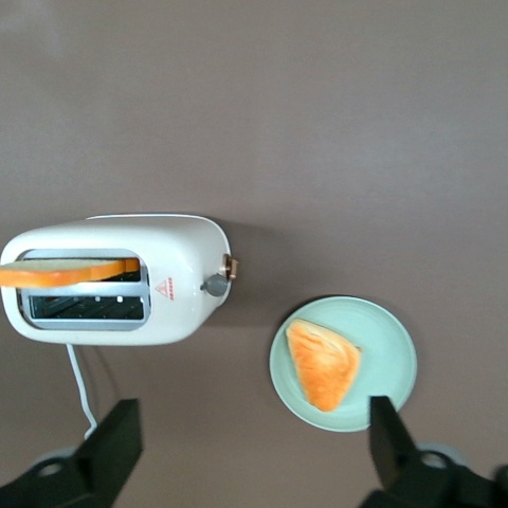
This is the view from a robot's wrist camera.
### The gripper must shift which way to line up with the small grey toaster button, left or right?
Left

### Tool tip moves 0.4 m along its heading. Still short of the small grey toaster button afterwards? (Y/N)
N

